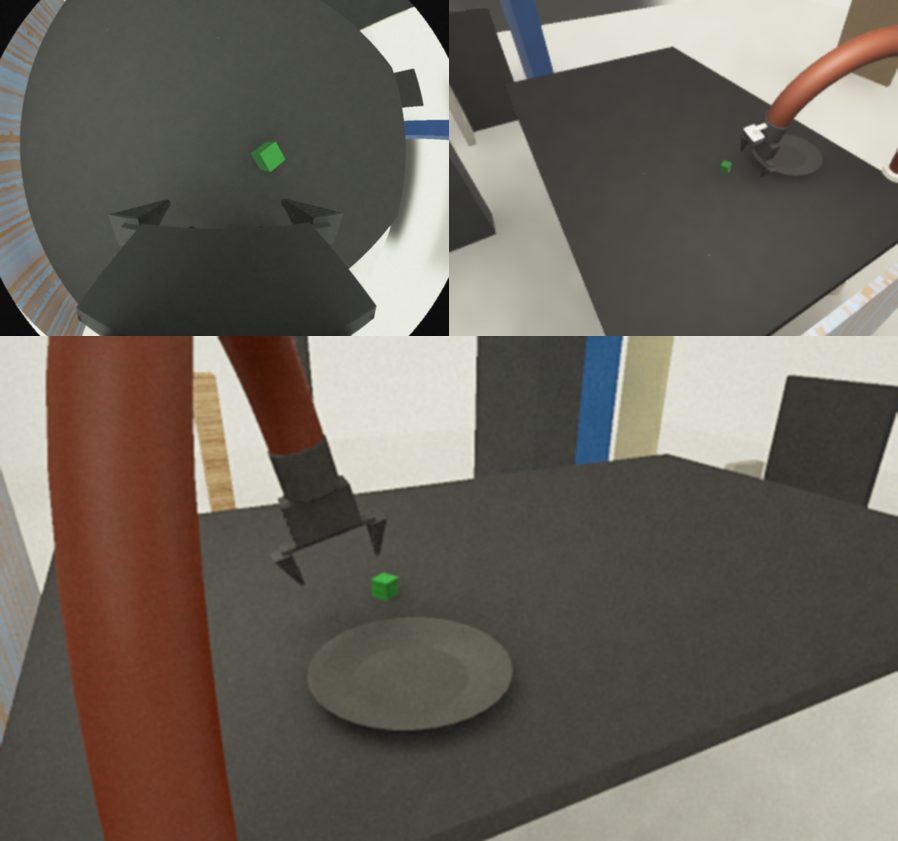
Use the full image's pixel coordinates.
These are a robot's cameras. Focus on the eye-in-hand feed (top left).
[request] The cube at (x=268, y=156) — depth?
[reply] I'd say 7.2 inches.
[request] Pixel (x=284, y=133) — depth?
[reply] I'd say 8.5 inches.
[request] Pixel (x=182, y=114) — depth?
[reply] I'd say 7.0 inches.
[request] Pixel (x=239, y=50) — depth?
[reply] I'd say 7.3 inches.
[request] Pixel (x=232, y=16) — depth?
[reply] I'd say 6.9 inches.
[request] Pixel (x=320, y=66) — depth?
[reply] I'd say 8.9 inches.
